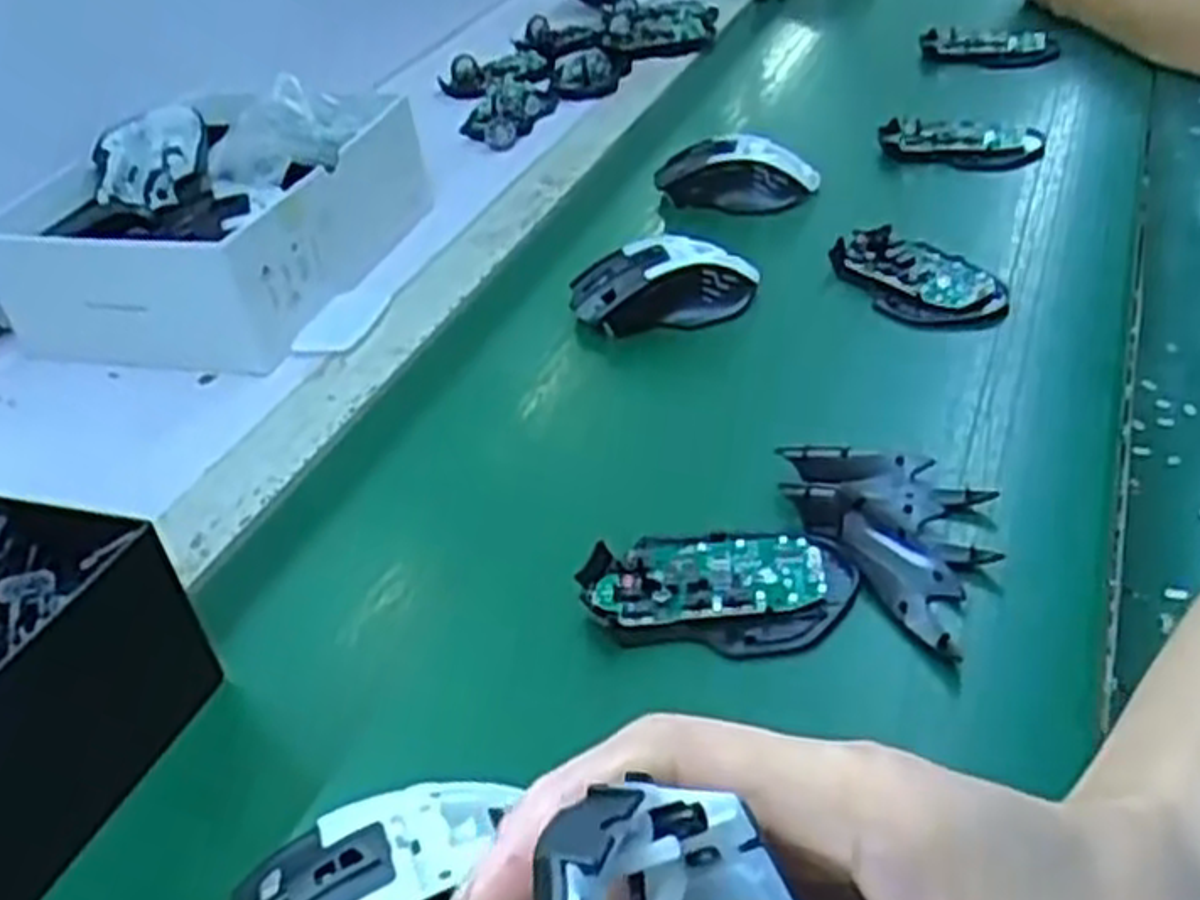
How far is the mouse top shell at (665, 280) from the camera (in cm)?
70.6
